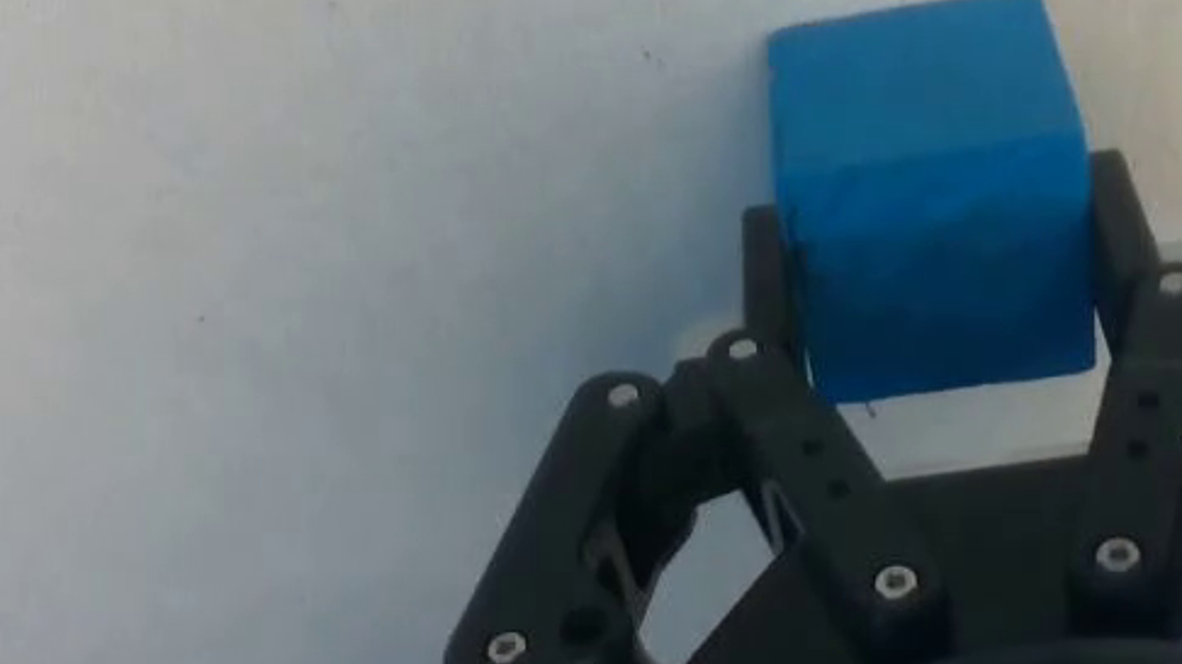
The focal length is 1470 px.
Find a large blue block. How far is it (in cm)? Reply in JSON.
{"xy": [932, 183], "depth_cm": 22.9}
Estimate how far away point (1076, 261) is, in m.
0.232
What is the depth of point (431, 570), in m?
0.367
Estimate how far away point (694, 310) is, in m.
0.313
